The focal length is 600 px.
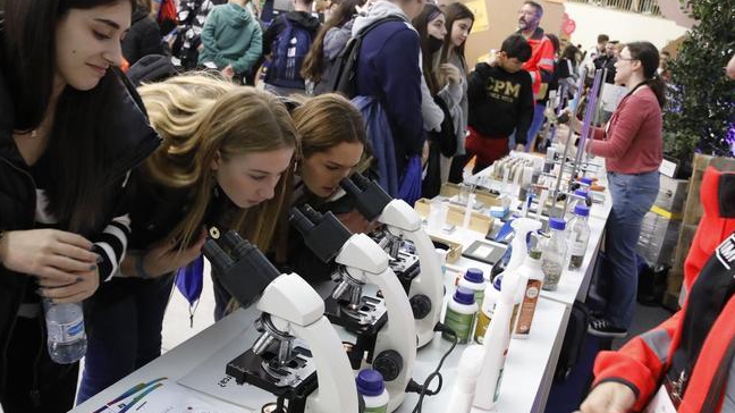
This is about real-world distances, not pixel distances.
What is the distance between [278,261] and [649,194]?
2412mm

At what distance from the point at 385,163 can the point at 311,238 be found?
1573 millimetres

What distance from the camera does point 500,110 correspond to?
415cm

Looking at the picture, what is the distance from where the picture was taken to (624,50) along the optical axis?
3.26 meters

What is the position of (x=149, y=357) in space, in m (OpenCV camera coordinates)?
(-0.67, 0.47, 1.93)

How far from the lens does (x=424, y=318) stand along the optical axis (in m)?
1.49

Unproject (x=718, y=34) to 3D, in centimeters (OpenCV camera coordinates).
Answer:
(241, -118, 388)

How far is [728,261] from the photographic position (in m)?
0.95

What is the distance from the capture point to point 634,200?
327 centimetres

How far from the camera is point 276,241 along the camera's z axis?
175cm

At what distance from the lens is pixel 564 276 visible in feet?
7.03

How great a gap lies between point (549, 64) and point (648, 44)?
2.44m

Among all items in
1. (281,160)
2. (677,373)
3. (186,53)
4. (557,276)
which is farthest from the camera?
(186,53)

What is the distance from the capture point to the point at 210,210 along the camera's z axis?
5.22 feet

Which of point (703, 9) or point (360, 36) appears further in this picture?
point (703, 9)

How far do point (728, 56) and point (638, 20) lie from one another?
38.2 ft

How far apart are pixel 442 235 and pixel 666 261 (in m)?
2.49

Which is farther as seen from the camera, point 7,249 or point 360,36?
point 360,36

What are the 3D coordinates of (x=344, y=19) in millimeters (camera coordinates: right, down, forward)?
(-125, -1021, 3245)

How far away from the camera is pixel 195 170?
1.49 meters

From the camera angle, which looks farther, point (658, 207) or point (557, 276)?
point (658, 207)

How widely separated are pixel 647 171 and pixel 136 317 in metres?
2.72

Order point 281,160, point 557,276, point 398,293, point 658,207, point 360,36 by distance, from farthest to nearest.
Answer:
point 658,207 > point 360,36 > point 557,276 > point 281,160 > point 398,293
